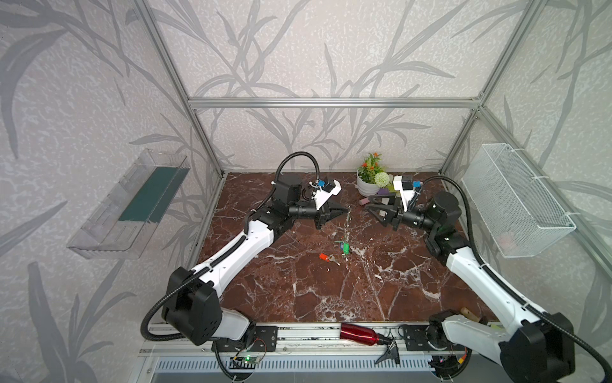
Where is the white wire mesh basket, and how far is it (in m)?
(520, 215), 0.652 m
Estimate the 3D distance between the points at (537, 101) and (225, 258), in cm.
101.4
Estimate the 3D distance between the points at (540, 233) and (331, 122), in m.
0.822
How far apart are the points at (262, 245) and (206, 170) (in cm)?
79.5
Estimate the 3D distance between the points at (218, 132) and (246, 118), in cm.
16.2
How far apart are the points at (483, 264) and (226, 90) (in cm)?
102.8
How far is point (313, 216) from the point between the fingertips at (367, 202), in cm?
16.2
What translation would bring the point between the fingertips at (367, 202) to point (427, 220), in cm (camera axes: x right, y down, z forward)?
14.8, 4.3, -6.3
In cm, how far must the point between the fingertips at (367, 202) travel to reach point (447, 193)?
20.7
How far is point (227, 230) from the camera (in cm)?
101.8
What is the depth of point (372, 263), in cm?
92.1
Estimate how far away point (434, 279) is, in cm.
88.1
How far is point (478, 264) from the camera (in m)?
0.514
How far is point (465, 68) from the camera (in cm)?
88.9
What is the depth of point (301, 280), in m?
0.876
